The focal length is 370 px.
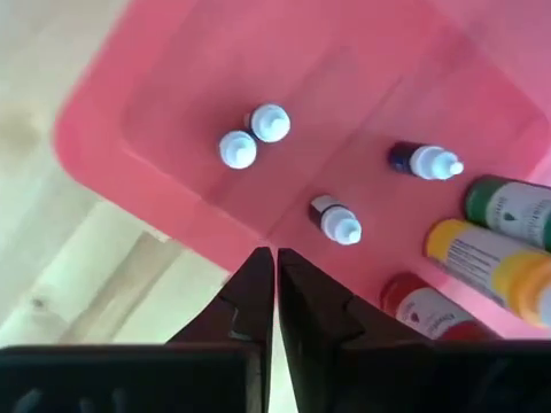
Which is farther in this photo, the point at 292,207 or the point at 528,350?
the point at 292,207

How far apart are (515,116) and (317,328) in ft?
0.807

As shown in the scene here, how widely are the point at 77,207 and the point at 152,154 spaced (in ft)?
0.169

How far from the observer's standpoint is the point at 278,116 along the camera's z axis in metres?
0.172

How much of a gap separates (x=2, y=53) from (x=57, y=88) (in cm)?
3.0

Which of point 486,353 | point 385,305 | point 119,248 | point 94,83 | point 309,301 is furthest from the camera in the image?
point 385,305

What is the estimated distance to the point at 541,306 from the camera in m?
0.182

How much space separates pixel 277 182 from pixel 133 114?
0.090m

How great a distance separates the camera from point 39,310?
0.688 feet

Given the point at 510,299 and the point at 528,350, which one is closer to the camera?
the point at 528,350

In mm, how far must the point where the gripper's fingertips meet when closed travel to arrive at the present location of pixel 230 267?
126

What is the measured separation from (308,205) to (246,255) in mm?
49

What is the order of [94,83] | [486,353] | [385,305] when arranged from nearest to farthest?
[486,353], [94,83], [385,305]

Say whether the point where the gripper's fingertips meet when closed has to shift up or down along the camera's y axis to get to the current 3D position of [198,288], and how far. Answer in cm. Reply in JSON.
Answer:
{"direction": "down", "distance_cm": 3.2}

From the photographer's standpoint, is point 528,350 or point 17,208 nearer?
point 528,350

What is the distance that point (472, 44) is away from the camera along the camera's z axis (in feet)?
0.755

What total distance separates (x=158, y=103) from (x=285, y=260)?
0.458ft

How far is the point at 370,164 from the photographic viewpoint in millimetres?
234

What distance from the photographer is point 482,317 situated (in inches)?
11.11

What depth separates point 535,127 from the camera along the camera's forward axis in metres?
0.254

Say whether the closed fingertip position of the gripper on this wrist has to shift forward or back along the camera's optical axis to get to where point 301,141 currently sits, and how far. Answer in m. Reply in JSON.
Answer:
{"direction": "forward", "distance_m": 0.111}

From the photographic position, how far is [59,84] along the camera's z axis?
0.606 feet

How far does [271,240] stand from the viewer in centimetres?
23.1

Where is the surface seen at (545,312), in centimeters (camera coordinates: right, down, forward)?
(12.3, 4.9, 17.9)

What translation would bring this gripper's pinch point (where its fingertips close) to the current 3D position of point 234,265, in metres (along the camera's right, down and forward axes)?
(-0.028, 0.018, 0.120)

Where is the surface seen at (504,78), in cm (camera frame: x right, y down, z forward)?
(14.1, -7.9, 24.0)

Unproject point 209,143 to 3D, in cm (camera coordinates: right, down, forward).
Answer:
(-3.8, -3.5, 20.9)
